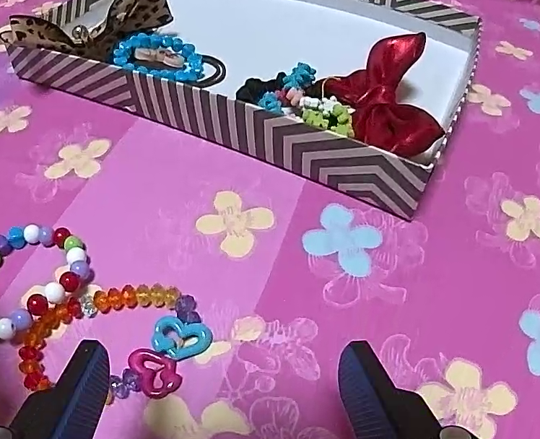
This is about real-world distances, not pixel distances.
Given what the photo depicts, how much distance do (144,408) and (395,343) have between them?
0.348 feet

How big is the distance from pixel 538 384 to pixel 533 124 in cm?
20.7

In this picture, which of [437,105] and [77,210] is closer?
[77,210]

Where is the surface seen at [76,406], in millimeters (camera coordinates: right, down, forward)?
(-41, 40, 83)

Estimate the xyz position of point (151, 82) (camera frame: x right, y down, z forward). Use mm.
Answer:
(-67, -80, 243)

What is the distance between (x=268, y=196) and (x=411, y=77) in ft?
0.548

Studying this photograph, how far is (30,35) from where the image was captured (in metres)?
0.262

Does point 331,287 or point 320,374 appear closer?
point 320,374

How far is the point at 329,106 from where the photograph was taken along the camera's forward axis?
0.819 feet

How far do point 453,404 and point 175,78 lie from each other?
0.820ft

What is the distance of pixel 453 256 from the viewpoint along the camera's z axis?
0.689 feet

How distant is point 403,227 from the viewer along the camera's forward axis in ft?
0.726

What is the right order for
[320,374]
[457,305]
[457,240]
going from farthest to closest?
[457,240] > [457,305] > [320,374]

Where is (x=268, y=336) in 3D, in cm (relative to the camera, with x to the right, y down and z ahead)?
(0.0, 4.8, 18.0)

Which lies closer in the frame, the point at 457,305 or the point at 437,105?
the point at 457,305

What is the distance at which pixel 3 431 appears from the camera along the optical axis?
6.7cm

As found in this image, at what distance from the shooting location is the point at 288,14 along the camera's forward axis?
37.8 centimetres

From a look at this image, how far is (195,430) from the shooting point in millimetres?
153

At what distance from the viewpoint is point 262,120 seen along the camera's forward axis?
22.3 cm

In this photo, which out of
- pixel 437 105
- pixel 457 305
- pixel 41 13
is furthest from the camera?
pixel 41 13

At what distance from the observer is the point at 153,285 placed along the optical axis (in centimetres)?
19.3

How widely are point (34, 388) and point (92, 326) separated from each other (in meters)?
0.038

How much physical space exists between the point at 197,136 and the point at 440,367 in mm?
185
